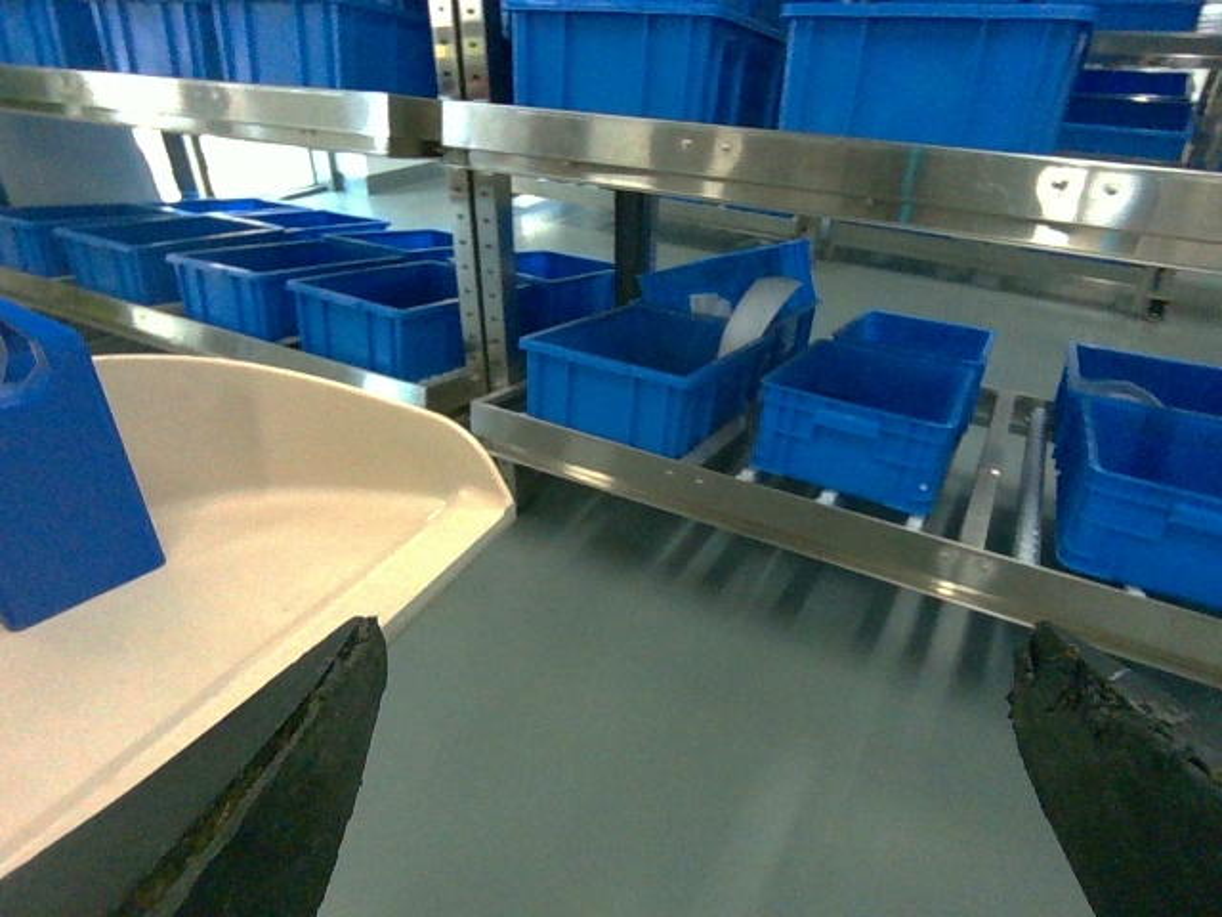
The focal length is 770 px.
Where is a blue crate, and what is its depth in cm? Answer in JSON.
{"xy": [634, 373], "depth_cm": 129.9}
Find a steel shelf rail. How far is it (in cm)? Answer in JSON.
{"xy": [1152, 631], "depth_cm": 104.8}
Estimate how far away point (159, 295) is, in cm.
204.1
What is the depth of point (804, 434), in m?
1.275
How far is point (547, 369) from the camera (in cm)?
140.9
